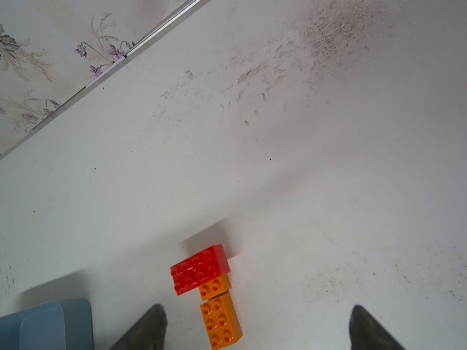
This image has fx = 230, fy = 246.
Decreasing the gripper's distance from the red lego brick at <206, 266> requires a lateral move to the left.
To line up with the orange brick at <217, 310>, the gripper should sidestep left.
